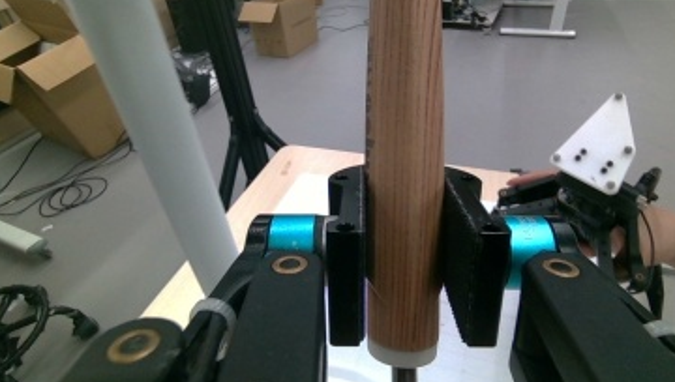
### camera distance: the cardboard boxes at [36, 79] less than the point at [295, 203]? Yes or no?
no

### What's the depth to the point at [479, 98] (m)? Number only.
2.063

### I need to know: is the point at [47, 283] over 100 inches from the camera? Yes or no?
no

